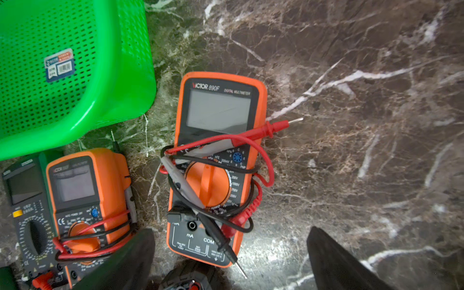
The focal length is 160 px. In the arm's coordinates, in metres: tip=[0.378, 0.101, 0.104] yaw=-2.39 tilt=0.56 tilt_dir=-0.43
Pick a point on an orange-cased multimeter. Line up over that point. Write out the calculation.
Orange-cased multimeter: at (223, 101)
Going straight down, the gripper lands at: (243, 211)
Error right in the image ≈ -0.018 m
Error up in the image ≈ 0.091 m
Image right, in the arm's axes = (cos(yaw), sin(yaw)) = (cos(-2.39), sin(-2.39)) = (-0.731, -0.683)
Image up, in the arm's axes = (-sin(yaw), cos(yaw)) = (0.683, -0.731)
Move = error right × image right + error up × image up = -0.018 × (-0.731, -0.683) + 0.091 × (0.683, -0.731) = (0.075, -0.054) m
Goal = tip + move = (0.378, 0.101) + (0.075, -0.054) = (0.453, 0.047) m
Distance to move = √(0.075² + (-0.054)²) = 0.092 m
Lined up before moving (within 0.02 m)? 0.092 ≥ 0.02, so no
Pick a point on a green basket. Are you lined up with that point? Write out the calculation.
Green basket: at (50, 111)
Going straight down, the gripper lands at: (243, 211)
Error right in the image ≈ -0.288 m
Error up in the image ≈ 0.103 m
Image right, in the arm's axes = (cos(yaw), sin(yaw)) = (cos(-2.39), sin(-2.39)) = (-0.731, -0.683)
Image up, in the arm's axes = (-sin(yaw), cos(yaw)) = (0.683, -0.731)
Move = error right × image right + error up × image up = -0.288 × (-0.731, -0.683) + 0.103 × (0.683, -0.731) = (0.281, 0.121) m
Goal = tip + move = (0.378, 0.101) + (0.281, 0.121) = (0.659, 0.222) m
Distance to move = √(0.281² + 0.121²) = 0.306 m
Lined up (within 0.02 m)? 0.306 ≥ 0.02, so no
